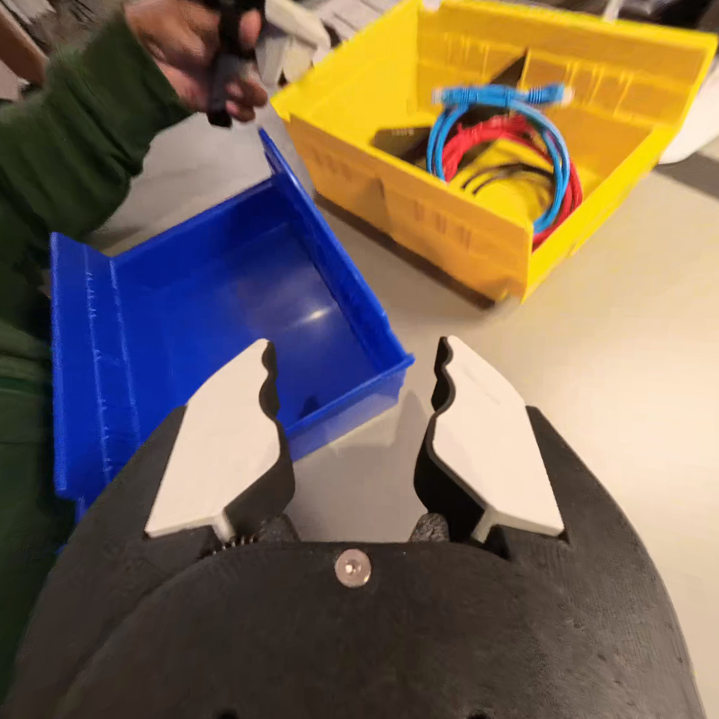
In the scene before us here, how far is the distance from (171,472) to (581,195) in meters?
0.370

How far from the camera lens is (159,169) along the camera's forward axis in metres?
0.470

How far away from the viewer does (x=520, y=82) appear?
0.302 metres

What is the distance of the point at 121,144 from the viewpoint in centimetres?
30.8

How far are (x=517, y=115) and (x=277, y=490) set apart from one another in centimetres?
37.4

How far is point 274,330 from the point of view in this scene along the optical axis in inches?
12.22

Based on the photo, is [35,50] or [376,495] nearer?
[376,495]

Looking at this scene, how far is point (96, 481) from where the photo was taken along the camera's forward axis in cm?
19.1

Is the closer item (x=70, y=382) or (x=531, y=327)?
(x=70, y=382)

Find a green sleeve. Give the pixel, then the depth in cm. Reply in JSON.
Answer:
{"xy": [70, 128], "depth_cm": 29.3}

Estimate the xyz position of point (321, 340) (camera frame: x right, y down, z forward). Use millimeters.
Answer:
(-38, -19, 296)

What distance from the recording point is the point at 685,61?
22.4 cm

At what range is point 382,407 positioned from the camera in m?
0.243

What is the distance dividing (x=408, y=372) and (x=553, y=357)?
11.9 centimetres

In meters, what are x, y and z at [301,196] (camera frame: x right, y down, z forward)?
(-0.045, -0.126, 0.233)

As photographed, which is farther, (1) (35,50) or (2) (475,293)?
(1) (35,50)

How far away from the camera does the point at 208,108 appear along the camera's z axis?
320 millimetres

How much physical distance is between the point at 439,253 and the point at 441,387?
8.27 inches

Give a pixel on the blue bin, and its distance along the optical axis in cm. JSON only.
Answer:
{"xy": [117, 350], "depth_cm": 26.4}
